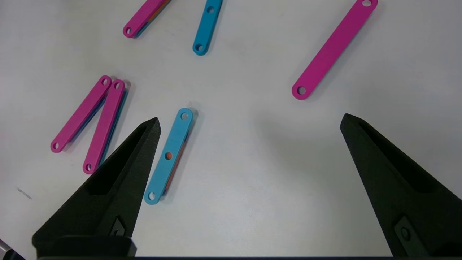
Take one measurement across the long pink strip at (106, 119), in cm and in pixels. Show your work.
Physical span ≈ 12.8 cm
Edge pixels: (88, 173), (120, 80)
Span in the image = √((120 - 88)² + (173 - 80)²) = 98 px
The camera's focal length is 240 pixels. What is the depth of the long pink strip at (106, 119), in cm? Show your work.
Depth = focal length × physical span / span in the image = 240 × 12.8 / 98 = 31.3 cm
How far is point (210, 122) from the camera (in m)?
0.278
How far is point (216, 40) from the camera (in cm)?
29.1
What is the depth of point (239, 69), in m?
0.278
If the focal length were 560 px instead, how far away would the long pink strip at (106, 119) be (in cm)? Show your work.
Depth = focal length × physical span / span in the image = 560 × 12.8 / 98 = 73.1 cm
